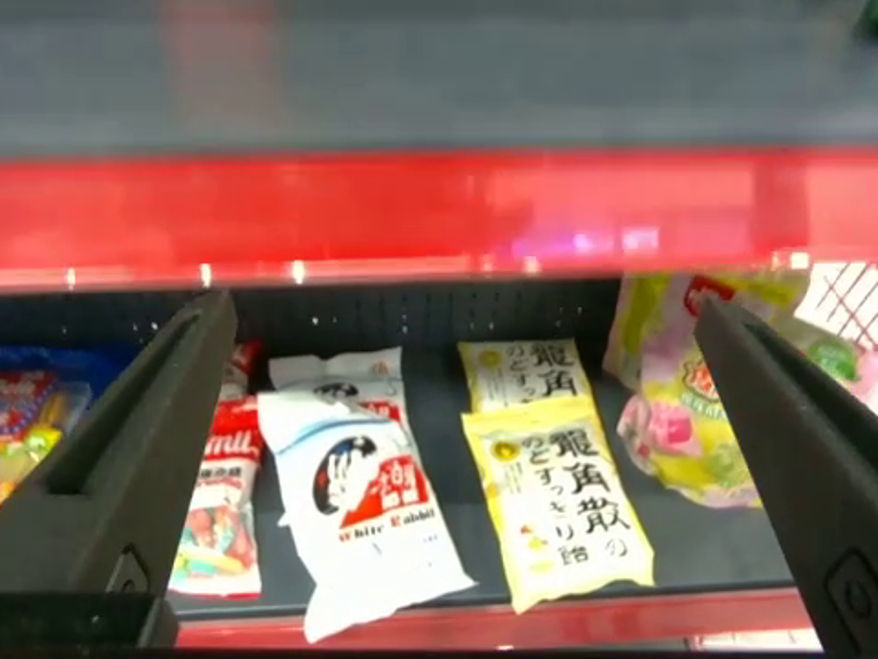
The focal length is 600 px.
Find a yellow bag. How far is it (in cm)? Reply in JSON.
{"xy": [575, 546], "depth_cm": 47.9}
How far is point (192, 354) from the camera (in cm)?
10.8
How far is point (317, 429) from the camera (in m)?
0.49
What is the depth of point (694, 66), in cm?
23.5
